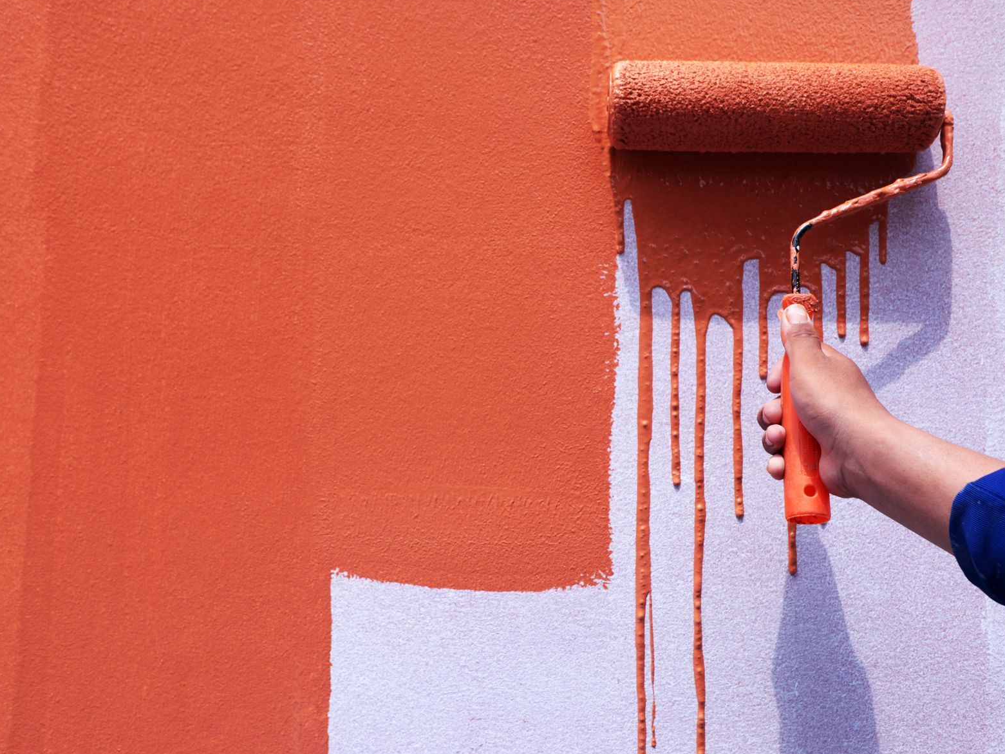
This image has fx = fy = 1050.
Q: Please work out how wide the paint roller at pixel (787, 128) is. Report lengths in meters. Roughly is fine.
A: 0.25
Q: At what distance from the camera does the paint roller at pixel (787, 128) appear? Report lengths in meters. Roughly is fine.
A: 0.80
